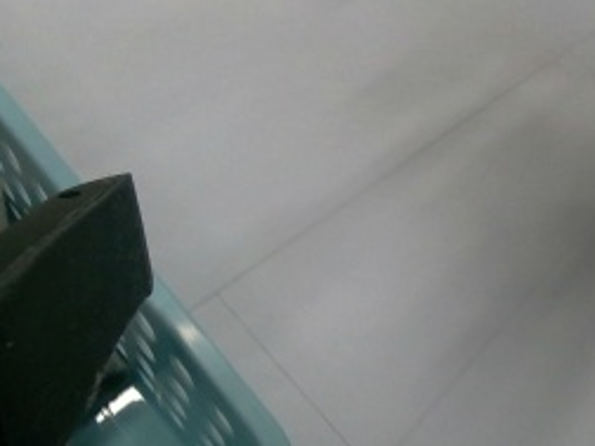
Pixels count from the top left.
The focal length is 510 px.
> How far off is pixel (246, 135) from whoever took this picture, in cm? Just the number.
25.3
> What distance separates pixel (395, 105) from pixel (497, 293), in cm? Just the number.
12.0
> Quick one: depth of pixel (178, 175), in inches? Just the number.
9.1
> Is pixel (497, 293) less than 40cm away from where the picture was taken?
yes
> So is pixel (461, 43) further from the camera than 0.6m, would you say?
no
